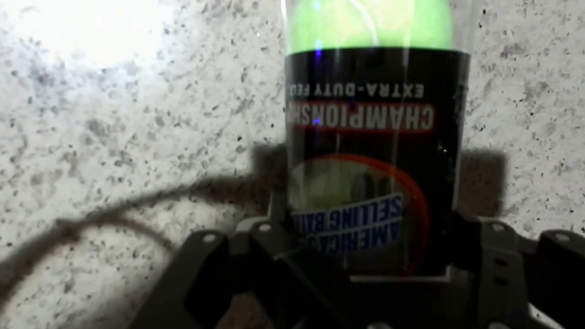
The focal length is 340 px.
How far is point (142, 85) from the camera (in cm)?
15.8
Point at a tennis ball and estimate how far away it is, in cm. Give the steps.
Pixel: (332, 24)
Endpoints: (287, 27), (451, 22)
Size in the image = sqrt((451 - 287)^2 + (27 - 22)^2) = 164 px
Actual size ≈ 5.8 cm
Distance from the camera = focal length * actual size / size in the image = 340 * 5.8 / 164 = 12.0 cm
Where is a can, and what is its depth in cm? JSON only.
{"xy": [376, 66], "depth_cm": 11.1}
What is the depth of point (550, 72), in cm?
21.2
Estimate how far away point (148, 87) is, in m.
0.159
